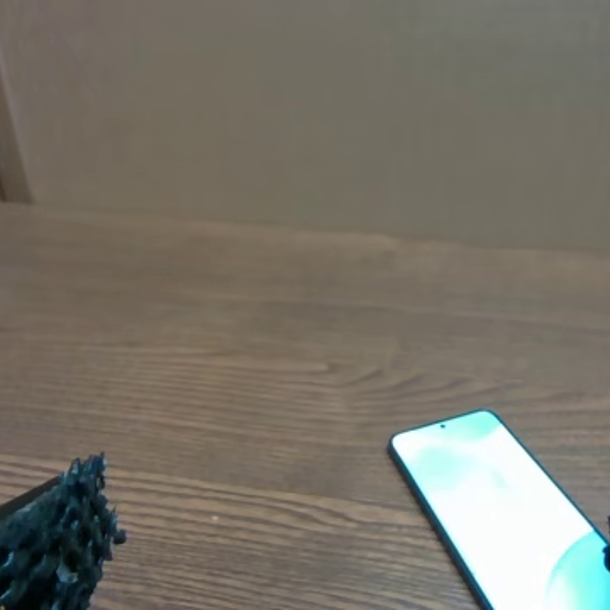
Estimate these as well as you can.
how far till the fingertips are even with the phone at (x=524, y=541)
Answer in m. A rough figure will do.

0.13 meters

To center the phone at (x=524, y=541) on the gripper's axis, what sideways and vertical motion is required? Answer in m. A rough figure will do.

0.08 meters to the right, 0.16 meters down

